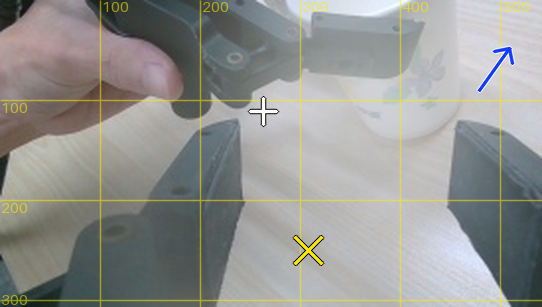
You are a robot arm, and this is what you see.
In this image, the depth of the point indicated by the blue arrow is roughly 21.2 cm.
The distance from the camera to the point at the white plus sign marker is 27.5 cm.
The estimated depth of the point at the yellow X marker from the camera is 21.2 cm.
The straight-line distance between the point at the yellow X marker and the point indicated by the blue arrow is 14.9 cm.
